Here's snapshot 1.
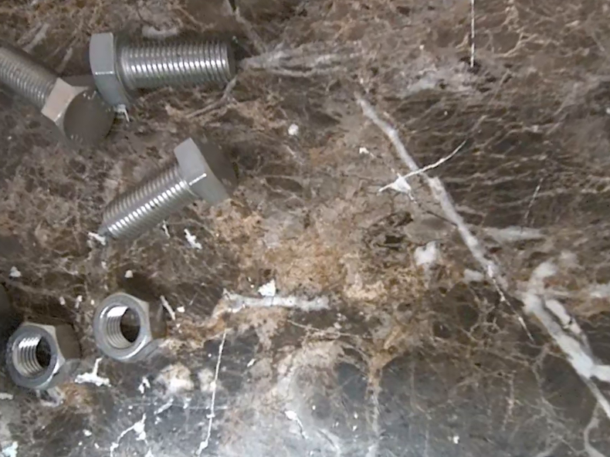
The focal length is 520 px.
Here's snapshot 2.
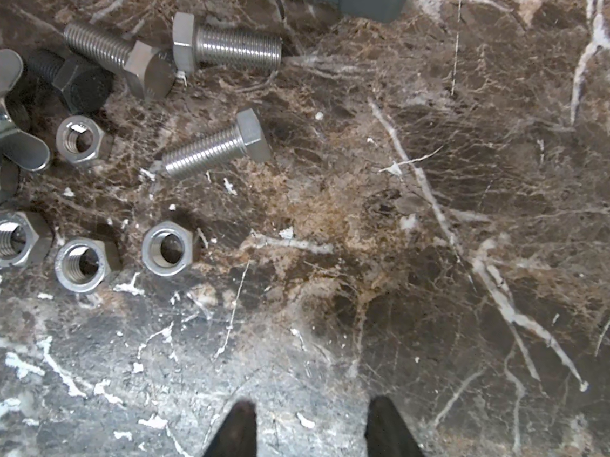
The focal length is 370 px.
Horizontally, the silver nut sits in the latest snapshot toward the left.
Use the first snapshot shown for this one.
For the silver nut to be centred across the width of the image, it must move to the right.
